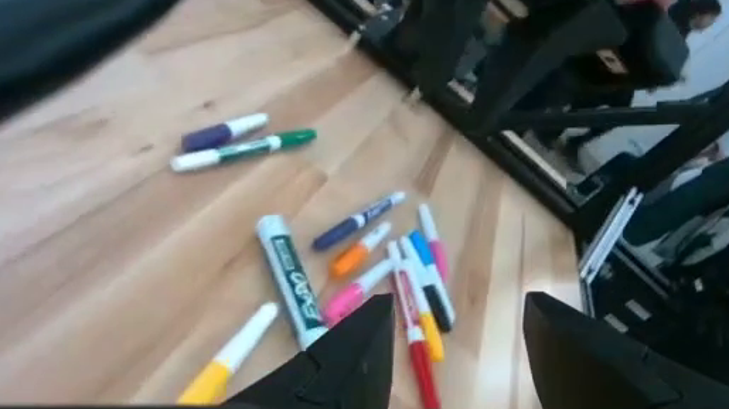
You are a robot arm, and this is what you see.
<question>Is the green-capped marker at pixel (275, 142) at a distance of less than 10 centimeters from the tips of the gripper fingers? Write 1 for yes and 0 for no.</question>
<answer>0</answer>
